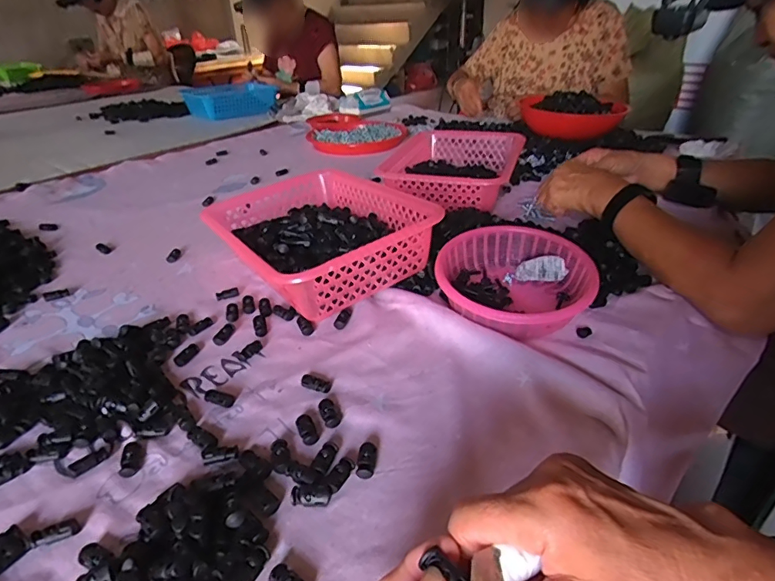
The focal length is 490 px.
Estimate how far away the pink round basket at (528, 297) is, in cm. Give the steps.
Endpoints: (435, 280), (599, 280)
Physical span ≈ 18.4 cm
Span in the image = 599 − 435 = 164 px
Distance = focal length × physical span ÷ span in the image = 490 × 18.4 ÷ 164 = 55.0 cm
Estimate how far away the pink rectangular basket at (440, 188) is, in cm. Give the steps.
Endpoints: (376, 168), (512, 173)
Physical span ≈ 24.6 cm
Span in the image = √((512 − 376)² + (173 − 168)²) = 136 px
Distance = focal length × physical span ÷ span in the image = 490 × 24.6 ÷ 136 = 88.6 cm
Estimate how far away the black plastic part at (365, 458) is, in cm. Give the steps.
Endpoints: (370, 441), (364, 479)
Physical span ≈ 3.0 cm
Span in the image = √((370 − 364)² + (479 − 441)²) = 38 px
Distance = focal length × physical span ÷ span in the image = 490 × 3.0 ÷ 38 = 38.7 cm
